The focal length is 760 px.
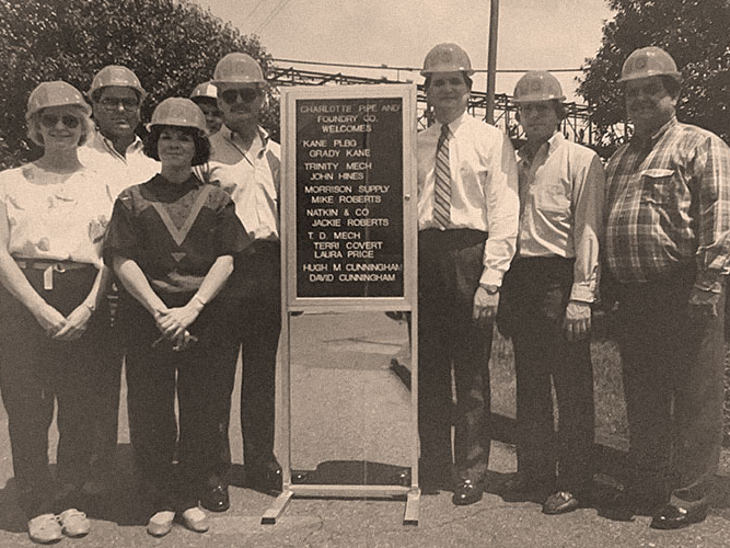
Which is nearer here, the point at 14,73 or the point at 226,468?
the point at 226,468

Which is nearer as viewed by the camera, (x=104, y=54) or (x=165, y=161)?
(x=165, y=161)

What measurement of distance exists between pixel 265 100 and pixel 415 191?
1.35 m

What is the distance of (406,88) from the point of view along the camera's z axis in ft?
14.1

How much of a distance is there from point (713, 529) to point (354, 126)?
282 cm

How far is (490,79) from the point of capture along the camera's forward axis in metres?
6.14

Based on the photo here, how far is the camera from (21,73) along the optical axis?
17.9ft

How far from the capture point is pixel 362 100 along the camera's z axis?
4.31m

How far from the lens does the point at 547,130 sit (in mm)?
4252

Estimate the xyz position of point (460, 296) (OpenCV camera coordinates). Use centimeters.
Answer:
(54, 13, 429)

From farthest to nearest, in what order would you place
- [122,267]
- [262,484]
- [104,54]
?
[104,54] > [262,484] > [122,267]

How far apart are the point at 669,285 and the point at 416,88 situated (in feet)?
5.84

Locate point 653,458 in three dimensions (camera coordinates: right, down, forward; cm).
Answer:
(154, 99, 405)

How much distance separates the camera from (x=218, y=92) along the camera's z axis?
4.44 m

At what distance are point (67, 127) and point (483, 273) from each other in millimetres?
2343

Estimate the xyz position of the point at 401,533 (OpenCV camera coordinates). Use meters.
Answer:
(0.18, 1.33, 3.88)

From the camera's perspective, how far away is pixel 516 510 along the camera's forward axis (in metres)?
4.10

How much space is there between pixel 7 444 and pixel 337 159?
3.47m

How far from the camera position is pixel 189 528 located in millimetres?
3928

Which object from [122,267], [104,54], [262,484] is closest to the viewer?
[122,267]

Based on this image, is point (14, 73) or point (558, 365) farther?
point (14, 73)

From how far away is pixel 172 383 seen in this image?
12.9ft

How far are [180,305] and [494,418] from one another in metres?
2.94
